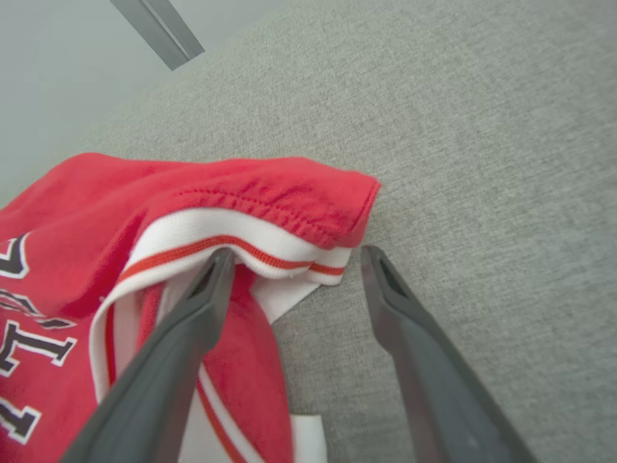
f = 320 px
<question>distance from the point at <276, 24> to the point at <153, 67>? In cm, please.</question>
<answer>44.4</answer>
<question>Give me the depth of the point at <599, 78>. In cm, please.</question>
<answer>12.9</answer>
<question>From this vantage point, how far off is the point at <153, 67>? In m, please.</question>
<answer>0.566</answer>
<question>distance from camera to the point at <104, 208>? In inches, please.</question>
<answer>4.7</answer>
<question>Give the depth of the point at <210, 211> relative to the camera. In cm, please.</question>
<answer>9.7</answer>
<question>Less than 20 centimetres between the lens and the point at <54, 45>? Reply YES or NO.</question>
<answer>NO</answer>
